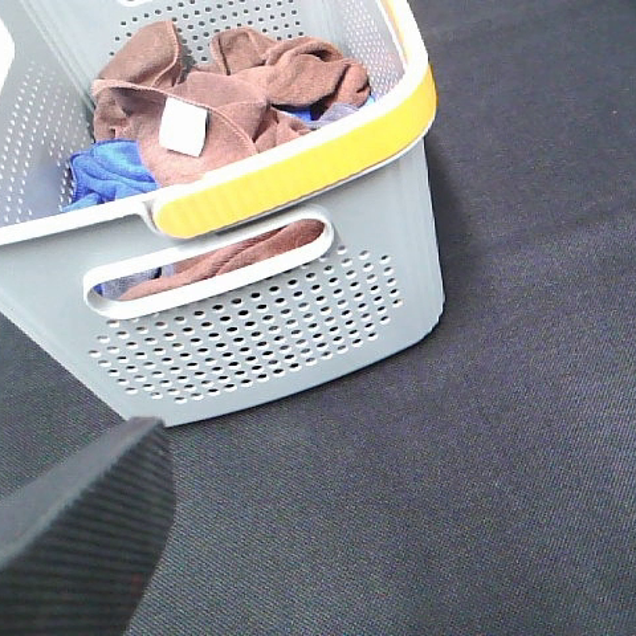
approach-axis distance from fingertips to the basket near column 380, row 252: 24.0 centimetres
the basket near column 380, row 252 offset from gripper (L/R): left 0.9 centimetres
